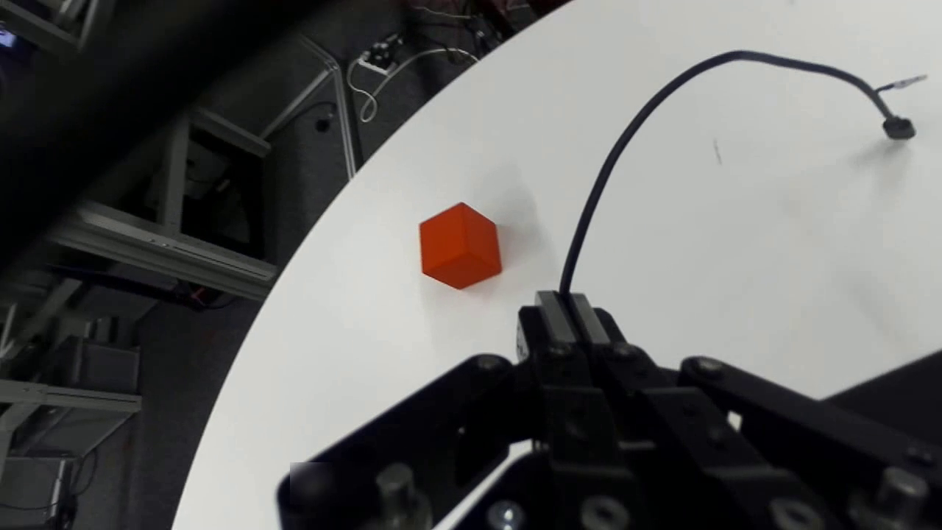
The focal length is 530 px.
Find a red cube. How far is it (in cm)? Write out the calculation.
Position in the image: (460, 246)
Edges: (453, 206), (465, 288)
Apparent span = sqrt((465 - 453)^2 + (288 - 206)^2) = 83 px
Actual span: about 7.4 cm
Depth = focal length * actual span / apparent span = 530 * 7.4 / 83 = 47.3 cm
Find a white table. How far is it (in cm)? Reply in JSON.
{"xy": [332, 332], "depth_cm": 62.0}
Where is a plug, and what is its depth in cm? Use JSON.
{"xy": [898, 128], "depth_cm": 30.8}
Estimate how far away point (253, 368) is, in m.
0.723
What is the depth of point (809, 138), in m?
0.339
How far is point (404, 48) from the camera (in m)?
2.460
